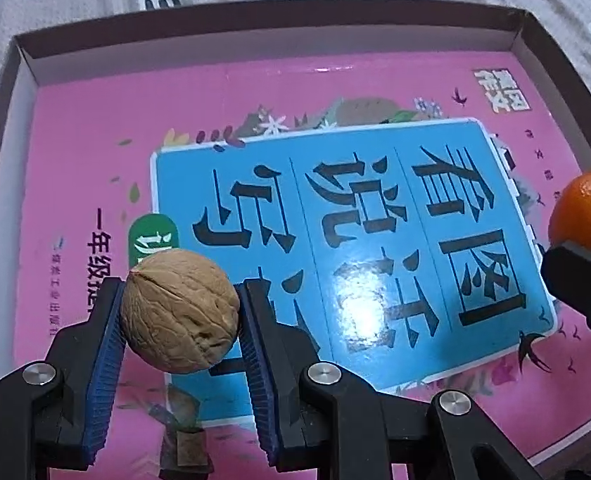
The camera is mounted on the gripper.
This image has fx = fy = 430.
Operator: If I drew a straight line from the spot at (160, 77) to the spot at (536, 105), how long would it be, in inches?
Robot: The distance is about 8.4 inches.
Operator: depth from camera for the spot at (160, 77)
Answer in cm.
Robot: 18.9 centimetres from the camera.
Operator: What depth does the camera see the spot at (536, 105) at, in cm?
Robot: Approximately 22.0 centimetres.
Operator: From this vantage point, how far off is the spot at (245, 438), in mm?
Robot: 138 millimetres or so.
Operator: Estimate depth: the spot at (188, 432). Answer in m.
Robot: 0.135 metres or so.
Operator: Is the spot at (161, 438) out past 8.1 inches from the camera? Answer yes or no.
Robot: No
